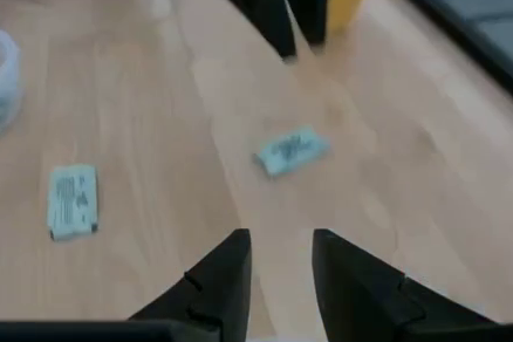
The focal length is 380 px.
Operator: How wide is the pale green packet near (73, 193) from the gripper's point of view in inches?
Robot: I'd estimate 1.3 inches.
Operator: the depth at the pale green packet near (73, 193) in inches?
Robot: Approximately 10.8 inches.
